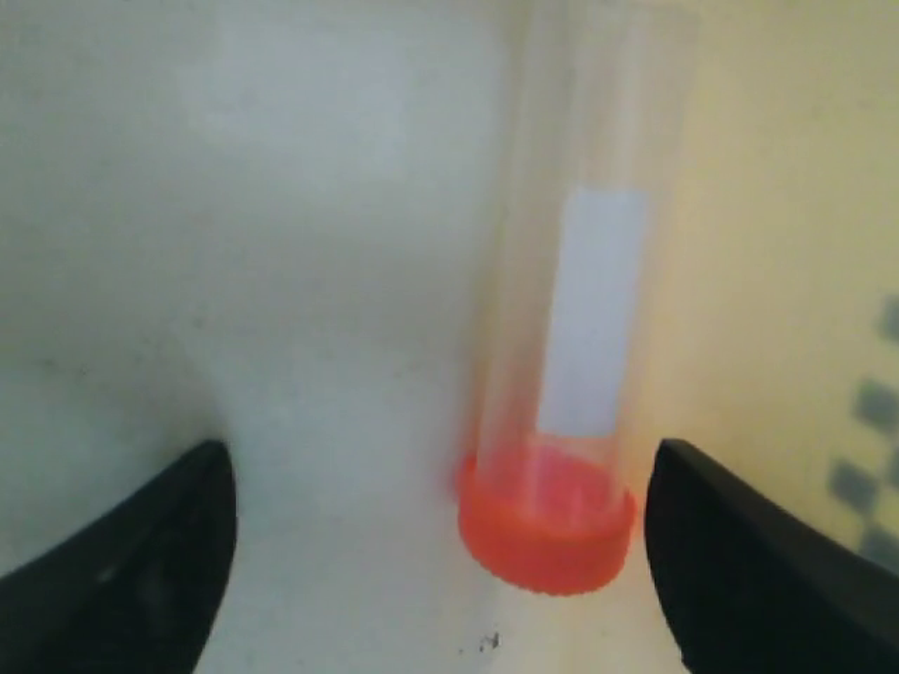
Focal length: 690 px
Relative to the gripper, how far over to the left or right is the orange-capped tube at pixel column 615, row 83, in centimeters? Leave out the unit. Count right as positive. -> +3.0
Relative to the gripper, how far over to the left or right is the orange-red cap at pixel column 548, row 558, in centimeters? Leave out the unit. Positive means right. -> +2.0
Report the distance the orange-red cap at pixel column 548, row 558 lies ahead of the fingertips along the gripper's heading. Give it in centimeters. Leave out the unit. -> 0.6
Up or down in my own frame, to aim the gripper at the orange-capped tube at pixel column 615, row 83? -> up
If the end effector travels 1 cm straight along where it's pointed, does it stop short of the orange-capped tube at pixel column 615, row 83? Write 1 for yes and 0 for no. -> 1
